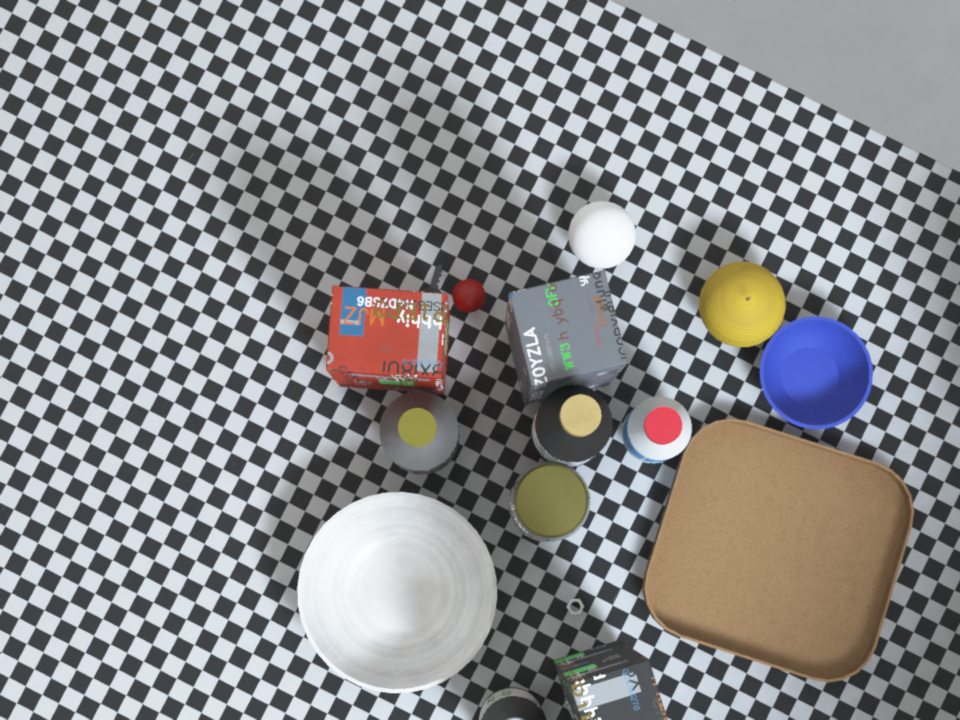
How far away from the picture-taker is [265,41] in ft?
5.541

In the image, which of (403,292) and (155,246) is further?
(155,246)

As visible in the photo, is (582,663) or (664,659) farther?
(664,659)

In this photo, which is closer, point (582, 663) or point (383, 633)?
point (582, 663)

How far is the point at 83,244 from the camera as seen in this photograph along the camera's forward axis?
65.80 inches

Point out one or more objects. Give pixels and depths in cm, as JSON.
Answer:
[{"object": "bowl", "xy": [816, 372], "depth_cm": 165.9}, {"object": "bottle", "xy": [656, 429], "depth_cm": 155.3}]

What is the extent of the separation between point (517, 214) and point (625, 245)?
4.18 inches

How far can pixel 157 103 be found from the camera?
168.3cm

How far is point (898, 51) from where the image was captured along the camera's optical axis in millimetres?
2563

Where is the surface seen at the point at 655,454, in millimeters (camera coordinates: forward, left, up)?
(1578, -142, -77)

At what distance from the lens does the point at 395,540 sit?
1642mm

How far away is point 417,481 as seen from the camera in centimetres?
165.3

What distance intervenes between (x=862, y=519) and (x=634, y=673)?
37.0 cm

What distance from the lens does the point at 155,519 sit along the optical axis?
164.9 centimetres

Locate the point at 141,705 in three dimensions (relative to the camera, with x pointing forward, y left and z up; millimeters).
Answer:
(1634, 284, -290)

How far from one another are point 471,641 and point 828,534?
0.316 metres

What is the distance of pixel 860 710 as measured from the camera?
1.635 meters

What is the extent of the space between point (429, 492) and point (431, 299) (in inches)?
8.55
